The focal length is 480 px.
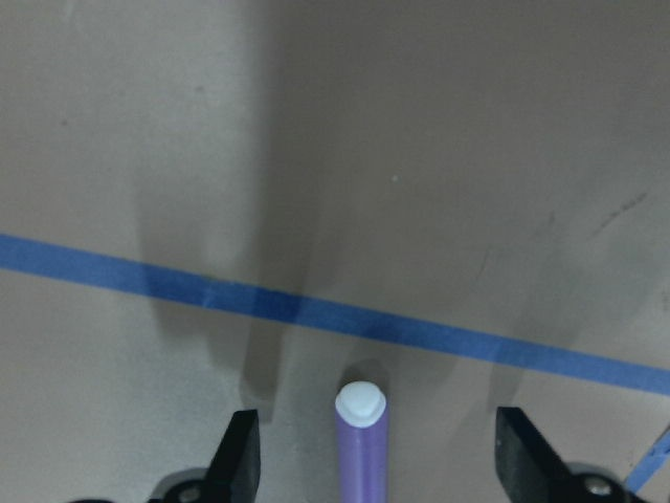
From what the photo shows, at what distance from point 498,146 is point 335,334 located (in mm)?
69

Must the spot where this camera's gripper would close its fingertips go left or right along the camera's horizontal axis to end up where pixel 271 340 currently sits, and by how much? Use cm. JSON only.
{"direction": "left", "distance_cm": 3.2}

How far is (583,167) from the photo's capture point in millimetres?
124

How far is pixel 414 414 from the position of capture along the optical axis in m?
0.160

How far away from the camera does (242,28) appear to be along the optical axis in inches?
4.03

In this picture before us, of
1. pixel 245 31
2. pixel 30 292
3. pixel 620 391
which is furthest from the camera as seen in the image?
pixel 620 391

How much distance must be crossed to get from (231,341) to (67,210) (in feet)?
0.180

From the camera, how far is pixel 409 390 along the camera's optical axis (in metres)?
0.155

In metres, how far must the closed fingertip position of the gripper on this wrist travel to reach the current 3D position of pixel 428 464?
0.030

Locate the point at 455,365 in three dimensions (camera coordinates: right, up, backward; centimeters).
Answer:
(3.6, -3.6, -15.2)

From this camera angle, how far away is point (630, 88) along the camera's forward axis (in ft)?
0.379

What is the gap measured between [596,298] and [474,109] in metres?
0.072

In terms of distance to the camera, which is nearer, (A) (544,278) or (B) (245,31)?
(B) (245,31)

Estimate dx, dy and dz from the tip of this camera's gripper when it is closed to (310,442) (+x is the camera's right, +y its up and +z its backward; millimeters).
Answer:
(-22, -6, -2)

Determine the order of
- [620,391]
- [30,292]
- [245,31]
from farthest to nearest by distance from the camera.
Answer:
[620,391], [30,292], [245,31]

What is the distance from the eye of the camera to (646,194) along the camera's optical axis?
129 mm

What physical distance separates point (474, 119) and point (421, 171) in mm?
17

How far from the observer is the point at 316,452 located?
165 millimetres

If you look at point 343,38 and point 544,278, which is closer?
point 343,38

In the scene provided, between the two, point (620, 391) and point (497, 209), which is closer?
point (497, 209)

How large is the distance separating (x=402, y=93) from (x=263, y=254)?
0.053 m

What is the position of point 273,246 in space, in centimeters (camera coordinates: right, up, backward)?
(-1.7, 0.1, -12.7)

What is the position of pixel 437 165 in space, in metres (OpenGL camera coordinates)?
(0.024, 0.021, -0.120)

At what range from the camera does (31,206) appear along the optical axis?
116 mm

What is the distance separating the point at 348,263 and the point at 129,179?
58 mm

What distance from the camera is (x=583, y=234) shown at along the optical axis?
134mm

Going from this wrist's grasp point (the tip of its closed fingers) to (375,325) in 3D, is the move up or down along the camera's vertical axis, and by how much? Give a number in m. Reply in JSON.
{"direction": "up", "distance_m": 0.037}
